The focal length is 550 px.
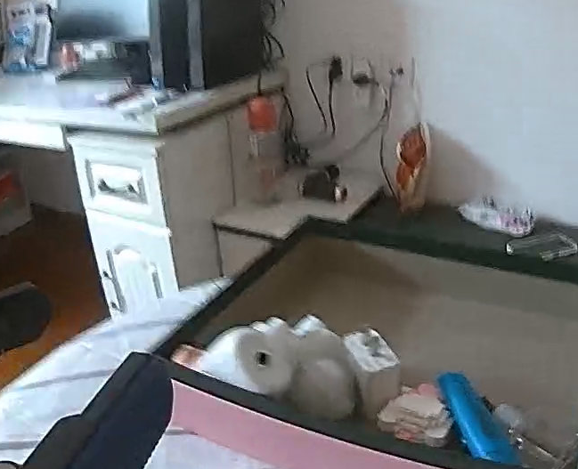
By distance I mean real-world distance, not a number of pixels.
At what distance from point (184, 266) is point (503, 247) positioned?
0.74 meters

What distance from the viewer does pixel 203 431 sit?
0.35 meters

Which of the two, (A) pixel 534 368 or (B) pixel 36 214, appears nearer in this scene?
(A) pixel 534 368

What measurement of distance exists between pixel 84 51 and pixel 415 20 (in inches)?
47.83

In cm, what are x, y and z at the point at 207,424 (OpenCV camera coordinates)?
(-5.7, 12.2, 34.1)

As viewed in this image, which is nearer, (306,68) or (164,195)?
(164,195)

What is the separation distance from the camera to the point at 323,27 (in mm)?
1394

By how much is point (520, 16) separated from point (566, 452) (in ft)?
3.73

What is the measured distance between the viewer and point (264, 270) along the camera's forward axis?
1.517 feet

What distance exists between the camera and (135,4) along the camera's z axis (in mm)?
1477

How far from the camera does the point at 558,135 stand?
1.20 m

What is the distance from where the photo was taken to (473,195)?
4.522 ft

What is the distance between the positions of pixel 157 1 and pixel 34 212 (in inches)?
63.43

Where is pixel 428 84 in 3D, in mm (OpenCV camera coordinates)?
(346, -381, 1318)

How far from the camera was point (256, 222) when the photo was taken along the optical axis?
1.31 m

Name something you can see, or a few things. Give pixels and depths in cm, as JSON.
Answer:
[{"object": "blue tube", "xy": [478, 426], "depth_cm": 29.7}]

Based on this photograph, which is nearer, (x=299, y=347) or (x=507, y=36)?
(x=299, y=347)

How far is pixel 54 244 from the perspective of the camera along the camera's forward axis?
220.6 cm
